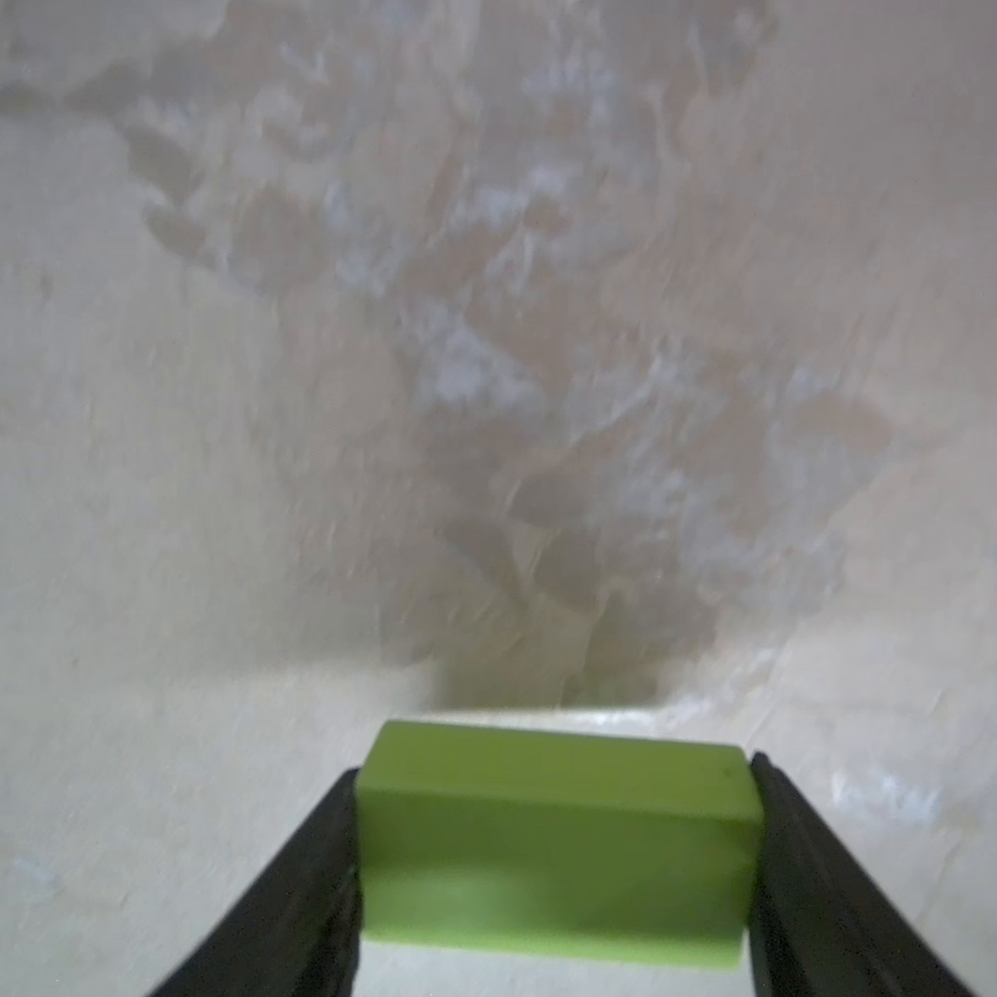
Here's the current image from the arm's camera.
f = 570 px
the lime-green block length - 5.8 centimetres
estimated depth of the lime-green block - 8.3 centimetres
